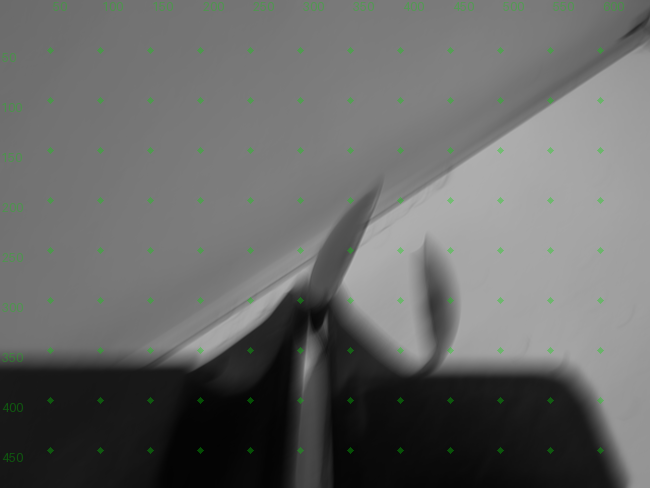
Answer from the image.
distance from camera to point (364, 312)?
34.1 centimetres
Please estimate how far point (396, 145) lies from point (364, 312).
19.2 centimetres
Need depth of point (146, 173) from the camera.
27.8 centimetres
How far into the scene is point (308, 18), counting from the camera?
28.1 centimetres
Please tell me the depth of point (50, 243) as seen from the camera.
26.6 centimetres
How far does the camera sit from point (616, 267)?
33.3 centimetres
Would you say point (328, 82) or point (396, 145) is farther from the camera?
point (396, 145)
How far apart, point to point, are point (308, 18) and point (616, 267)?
32.0 centimetres
